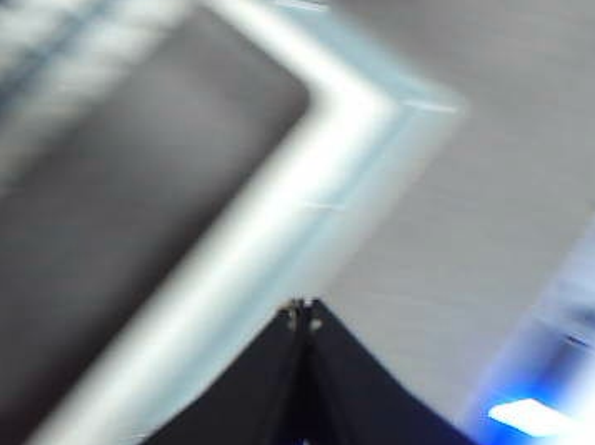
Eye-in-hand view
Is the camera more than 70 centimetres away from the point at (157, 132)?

No.

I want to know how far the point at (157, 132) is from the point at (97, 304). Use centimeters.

About 9.1 centimetres.

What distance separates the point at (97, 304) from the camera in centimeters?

About 36.6 centimetres.

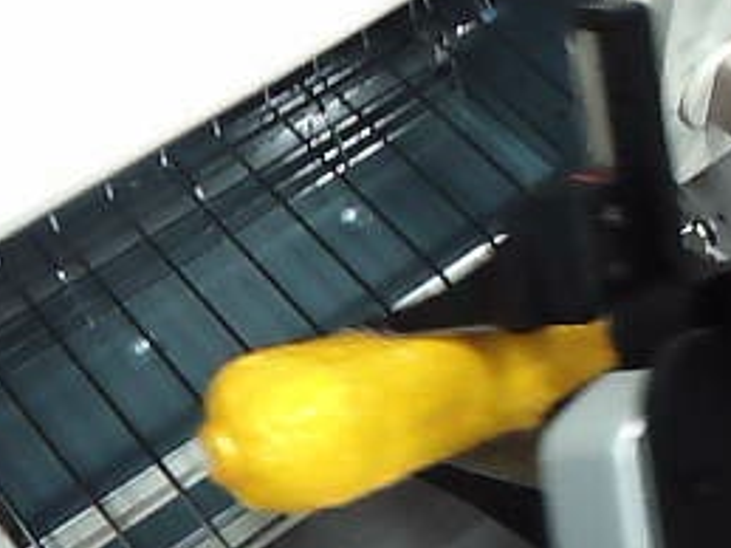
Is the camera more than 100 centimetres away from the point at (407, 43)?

No.

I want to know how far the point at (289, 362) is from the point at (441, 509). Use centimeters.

About 25.3 centimetres.

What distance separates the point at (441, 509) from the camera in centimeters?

About 47.4 centimetres.

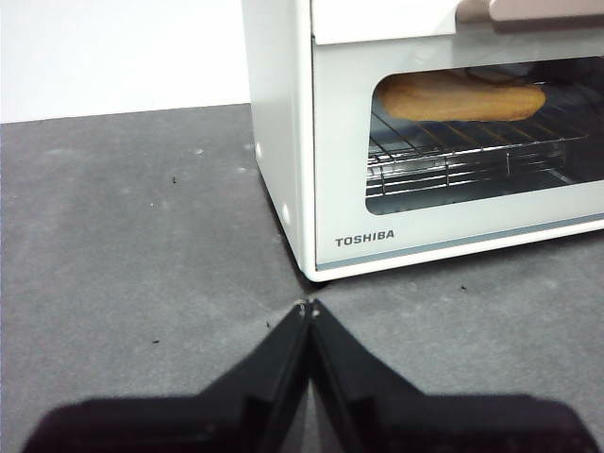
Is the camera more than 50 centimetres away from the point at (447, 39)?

No.

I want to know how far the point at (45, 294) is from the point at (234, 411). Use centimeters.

About 32.4 centimetres.

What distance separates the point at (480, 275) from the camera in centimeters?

About 32.9 centimetres.

